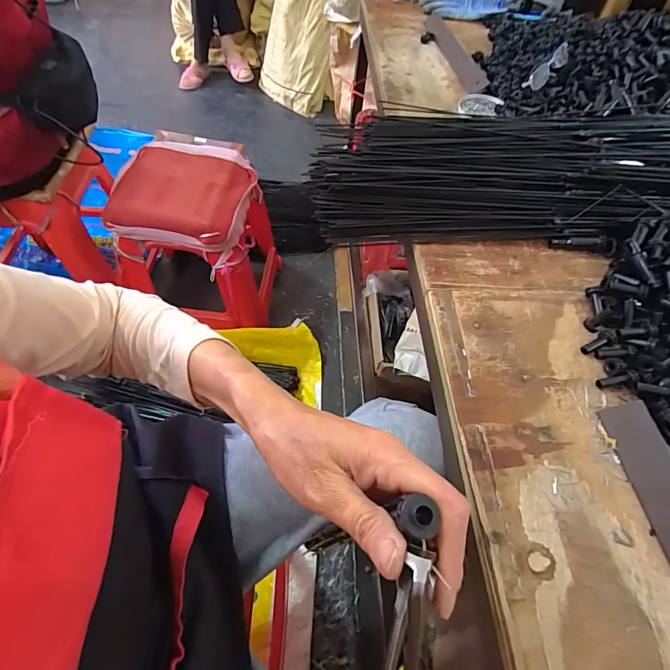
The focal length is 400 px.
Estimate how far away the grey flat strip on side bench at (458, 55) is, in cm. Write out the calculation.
Edge pixels: (425, 18), (483, 92)
Physical size ≈ 19.0 cm
Apparent size = √((483 − 425)² + (92 − 18)²) = 94 px
Distance = focal length × physical size ÷ apparent size = 400 × 19.0 ÷ 94 = 80.9 cm
